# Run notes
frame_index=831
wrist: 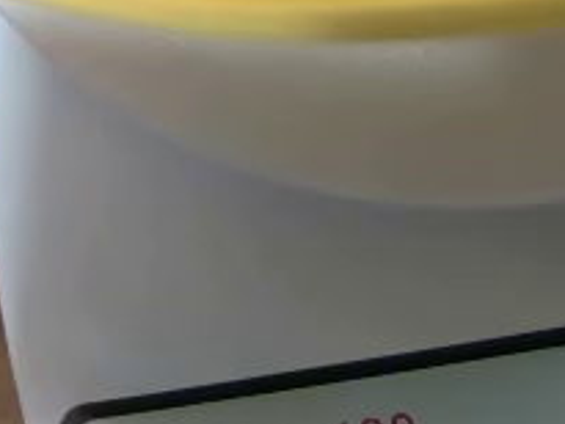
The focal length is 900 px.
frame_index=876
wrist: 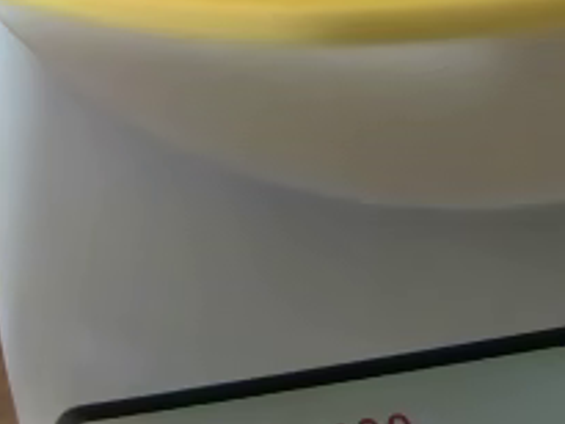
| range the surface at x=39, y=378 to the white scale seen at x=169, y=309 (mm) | 20 |
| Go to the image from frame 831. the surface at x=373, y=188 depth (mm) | 95 |
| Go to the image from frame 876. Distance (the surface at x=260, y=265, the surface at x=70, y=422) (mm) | 33 |
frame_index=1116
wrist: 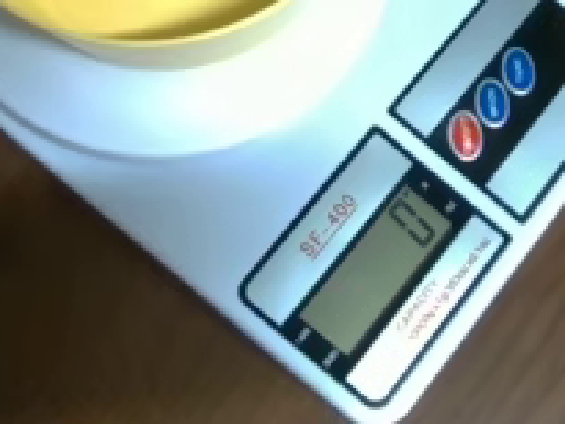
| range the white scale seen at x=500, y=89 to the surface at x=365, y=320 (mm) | 87 |
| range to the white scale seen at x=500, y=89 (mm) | 283 |
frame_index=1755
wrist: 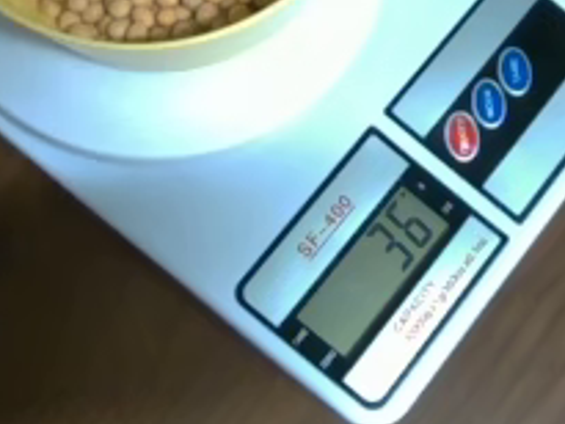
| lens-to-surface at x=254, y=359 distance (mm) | 284 |
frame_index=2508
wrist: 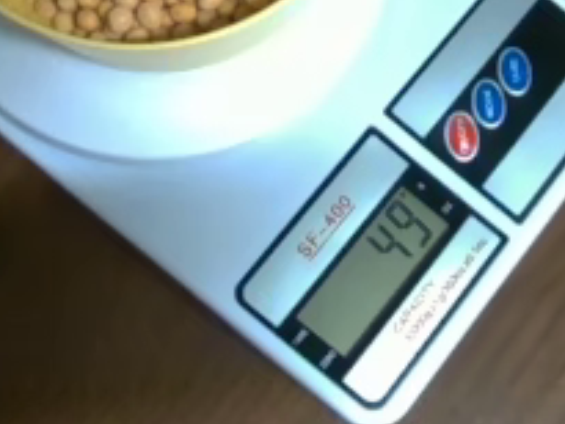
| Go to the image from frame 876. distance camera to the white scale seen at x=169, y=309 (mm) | 110 |
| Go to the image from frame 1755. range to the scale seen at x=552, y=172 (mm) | 279 |
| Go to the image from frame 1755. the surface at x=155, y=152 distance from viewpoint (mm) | 264 |
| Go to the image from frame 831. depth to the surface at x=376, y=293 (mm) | 103 |
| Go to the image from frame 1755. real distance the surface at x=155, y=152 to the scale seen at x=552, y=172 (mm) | 123 |
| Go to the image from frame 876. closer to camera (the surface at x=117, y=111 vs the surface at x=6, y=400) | surface at x=117, y=111 |
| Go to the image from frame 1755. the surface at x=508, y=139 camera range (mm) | 280 |
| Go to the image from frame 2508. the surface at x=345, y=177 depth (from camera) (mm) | 274 |
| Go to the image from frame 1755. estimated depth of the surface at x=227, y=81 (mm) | 263 |
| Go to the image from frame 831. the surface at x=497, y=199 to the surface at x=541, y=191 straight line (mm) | 5 |
